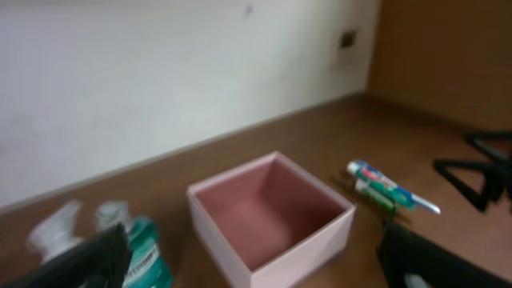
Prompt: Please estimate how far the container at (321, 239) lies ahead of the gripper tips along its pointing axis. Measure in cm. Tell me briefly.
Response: 19.0cm more.

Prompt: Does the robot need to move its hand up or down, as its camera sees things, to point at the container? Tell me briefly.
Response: It's down.

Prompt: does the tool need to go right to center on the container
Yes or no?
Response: Yes.

